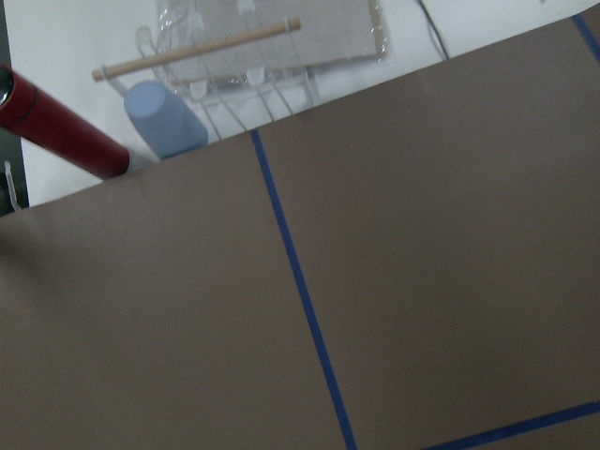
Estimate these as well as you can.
The z-distance from the camera to pixel <399, 181> is forty-nine centimetres.
The segment joining pixel <36, 228> and pixel <102, 173> has a length of eleven centimetres.
Seen from the camera, pixel <102, 173> lies at a depth of sixty-one centimetres.
Pixel <593, 365> and pixel <399, 181> are twenty-six centimetres apart.
In camera coordinates, pixel <593, 365> has a depth of forty-two centimetres.
The camera sees pixel <25, 412> at a depth of fifty-one centimetres.
Along the camera's viewing axis, pixel <84, 420> is forty-nine centimetres out.
The direct distance between pixel <25, 412> and pixel <476, 400> works out to fifty centimetres.
